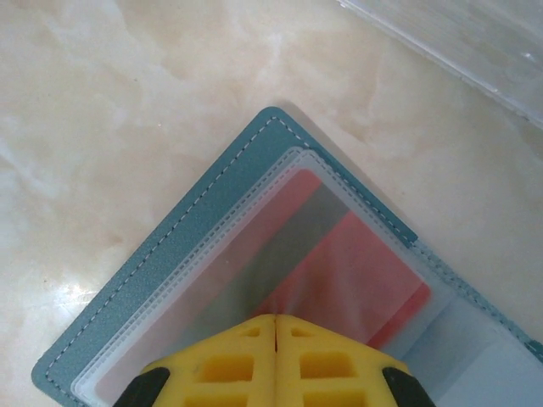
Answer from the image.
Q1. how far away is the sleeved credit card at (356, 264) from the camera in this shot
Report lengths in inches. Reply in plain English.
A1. Along the camera's viewing axis, the sleeved credit card at (356, 264) is 3.9 in out.

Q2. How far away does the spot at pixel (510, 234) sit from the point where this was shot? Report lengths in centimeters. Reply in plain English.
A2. The spot at pixel (510, 234) lies at roughly 10.1 cm from the camera.

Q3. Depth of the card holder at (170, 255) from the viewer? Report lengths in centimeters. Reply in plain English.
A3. The range from the camera to the card holder at (170, 255) is 9.9 cm.

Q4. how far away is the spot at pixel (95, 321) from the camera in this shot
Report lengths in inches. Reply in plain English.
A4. Looking through the camera, the spot at pixel (95, 321) is about 4.0 in away.

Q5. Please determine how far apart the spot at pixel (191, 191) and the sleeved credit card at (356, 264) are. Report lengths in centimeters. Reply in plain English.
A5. The actual distance between the spot at pixel (191, 191) and the sleeved credit card at (356, 264) is close to 5.4 cm.

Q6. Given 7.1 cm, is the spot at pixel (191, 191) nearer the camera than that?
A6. no

